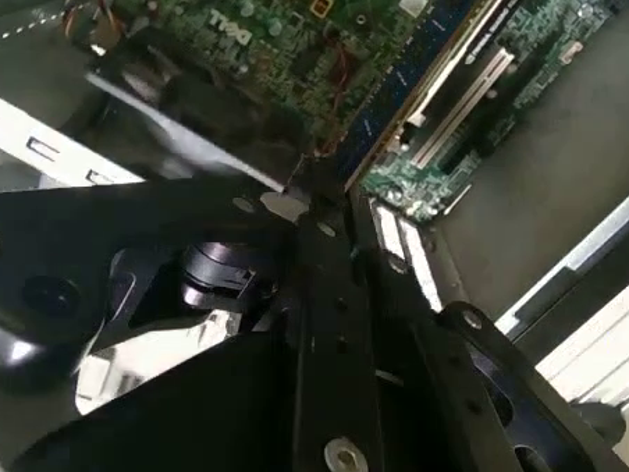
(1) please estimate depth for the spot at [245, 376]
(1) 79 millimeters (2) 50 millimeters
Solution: (1) 79 millimeters
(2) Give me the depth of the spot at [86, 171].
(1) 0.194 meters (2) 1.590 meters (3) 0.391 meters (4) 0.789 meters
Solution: (1) 0.194 meters
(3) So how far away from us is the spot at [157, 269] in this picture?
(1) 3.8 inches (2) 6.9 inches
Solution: (1) 3.8 inches
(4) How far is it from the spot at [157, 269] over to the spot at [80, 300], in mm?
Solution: 24 millimeters.
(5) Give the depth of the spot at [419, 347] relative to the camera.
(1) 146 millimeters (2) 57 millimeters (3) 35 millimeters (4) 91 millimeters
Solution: (4) 91 millimeters
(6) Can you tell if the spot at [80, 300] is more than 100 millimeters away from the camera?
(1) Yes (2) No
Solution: (2) No
